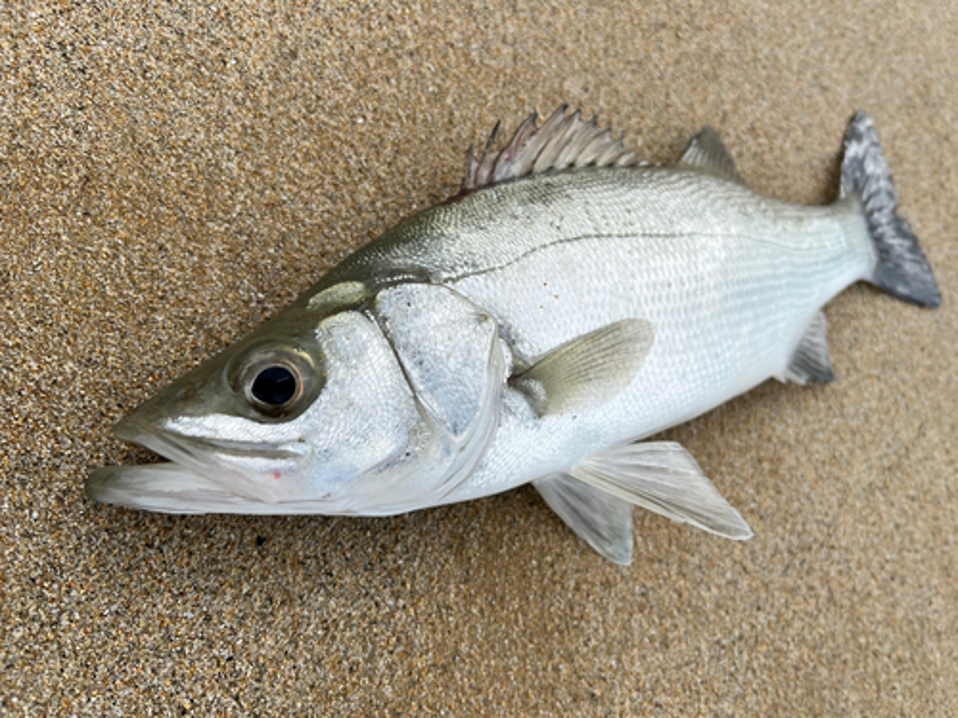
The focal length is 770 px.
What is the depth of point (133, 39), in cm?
37.4
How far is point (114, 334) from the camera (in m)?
0.35
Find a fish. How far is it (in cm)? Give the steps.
Location: (529, 341)
Opposite edges: (87, 485), (903, 221)
Apparent span = sqrt((903 - 87)**2 + (485 - 221)**2) = 858 px
Physical span ~ 38.0 cm
Distance = focal length * physical span / apparent span = 770 * 38.0 / 858 = 34.1 cm
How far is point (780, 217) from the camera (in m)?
0.43
